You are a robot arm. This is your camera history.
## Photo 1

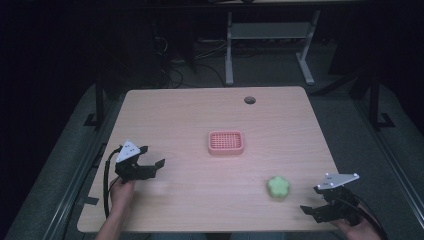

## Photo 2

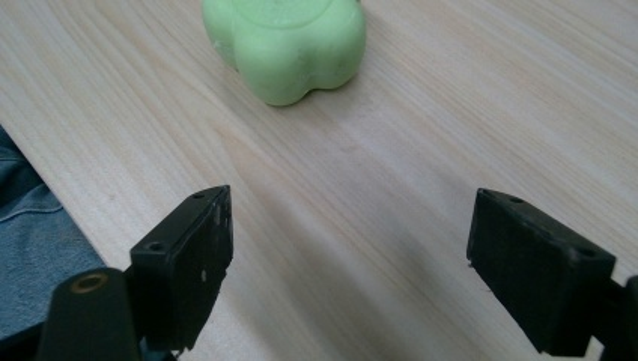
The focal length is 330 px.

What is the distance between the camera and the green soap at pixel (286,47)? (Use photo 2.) 11.6 centimetres
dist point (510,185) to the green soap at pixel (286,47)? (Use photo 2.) 10.5 centimetres
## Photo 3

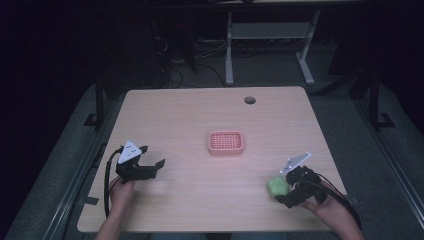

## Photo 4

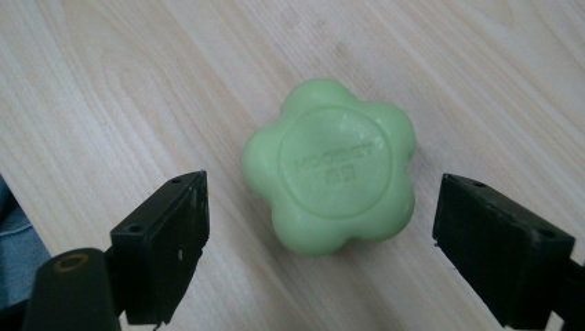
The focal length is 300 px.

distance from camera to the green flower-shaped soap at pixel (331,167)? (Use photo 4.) 10.2 centimetres
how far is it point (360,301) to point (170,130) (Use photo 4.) 11.6 centimetres
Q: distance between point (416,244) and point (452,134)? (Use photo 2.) 5.1 centimetres
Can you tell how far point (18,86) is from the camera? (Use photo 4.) 14.2 centimetres
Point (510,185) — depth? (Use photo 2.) 13.4 centimetres
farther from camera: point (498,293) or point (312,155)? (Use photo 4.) point (312,155)
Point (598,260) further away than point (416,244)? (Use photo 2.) nope
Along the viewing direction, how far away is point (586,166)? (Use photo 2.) 13.6 centimetres
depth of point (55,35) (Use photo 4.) 14.5 centimetres
